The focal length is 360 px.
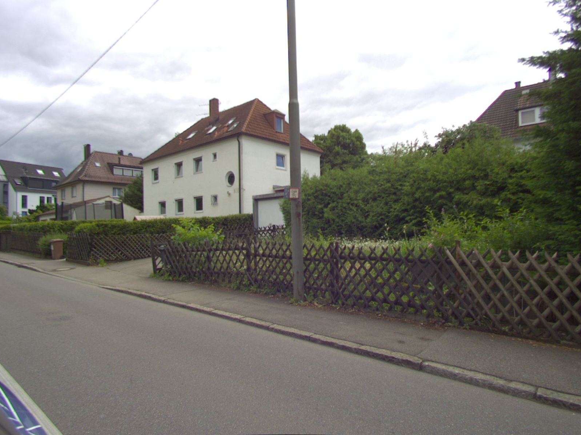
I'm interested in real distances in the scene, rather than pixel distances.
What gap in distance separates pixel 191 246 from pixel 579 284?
8.06m

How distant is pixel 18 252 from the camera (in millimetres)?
20757

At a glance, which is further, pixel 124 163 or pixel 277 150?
pixel 124 163

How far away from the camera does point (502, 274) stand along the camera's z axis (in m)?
4.60

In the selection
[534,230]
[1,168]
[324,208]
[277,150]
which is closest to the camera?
[534,230]

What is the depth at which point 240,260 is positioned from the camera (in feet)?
30.0

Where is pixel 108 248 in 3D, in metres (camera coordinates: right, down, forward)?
(-7.25, 1.20, 14.44)

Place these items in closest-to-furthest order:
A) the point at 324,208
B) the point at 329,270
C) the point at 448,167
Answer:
the point at 329,270 < the point at 448,167 < the point at 324,208

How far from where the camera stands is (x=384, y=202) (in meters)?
10.2

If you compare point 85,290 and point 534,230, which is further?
point 85,290

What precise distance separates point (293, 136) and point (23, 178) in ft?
259

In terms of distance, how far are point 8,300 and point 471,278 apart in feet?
29.3

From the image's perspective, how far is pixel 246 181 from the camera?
927 inches

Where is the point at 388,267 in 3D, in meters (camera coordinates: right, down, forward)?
(1.79, 0.89, 6.60)

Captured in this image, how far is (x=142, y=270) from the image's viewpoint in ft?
39.6

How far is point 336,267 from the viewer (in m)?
7.64

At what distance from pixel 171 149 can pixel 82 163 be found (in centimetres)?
2381

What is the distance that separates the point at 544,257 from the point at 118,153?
5282cm

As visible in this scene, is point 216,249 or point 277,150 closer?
point 216,249

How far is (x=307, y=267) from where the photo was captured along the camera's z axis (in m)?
6.72

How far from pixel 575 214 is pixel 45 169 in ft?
295

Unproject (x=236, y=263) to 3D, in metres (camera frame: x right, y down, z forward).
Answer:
(-1.25, 1.03, 8.36)

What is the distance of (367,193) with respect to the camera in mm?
10567
